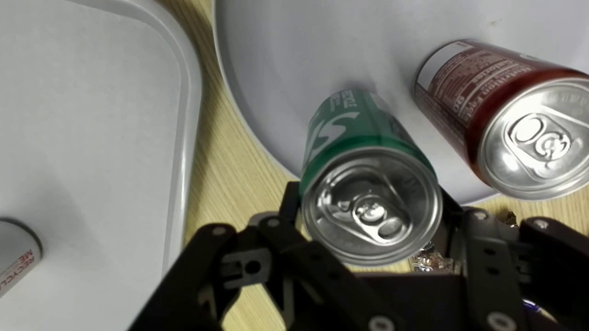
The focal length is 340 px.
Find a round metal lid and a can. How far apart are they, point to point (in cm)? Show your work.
Round metal lid: at (534, 143), depth ≈ 13.6 cm
Can: at (502, 99), depth ≈ 13.3 cm
Gap in the image plane ≈ 2.3 cm
Depth gap = 13.6 - 13.3 = 0.3 cm
Total distance = sqrt(gap in the image plane^2 + depth gap^2) = sqrt(2.3^2 + 0.3^2) = 2.3 cm
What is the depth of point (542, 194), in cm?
14.5
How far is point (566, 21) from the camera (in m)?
0.208
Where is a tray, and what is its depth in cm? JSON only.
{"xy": [101, 82], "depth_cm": 24.6}
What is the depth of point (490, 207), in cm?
27.0
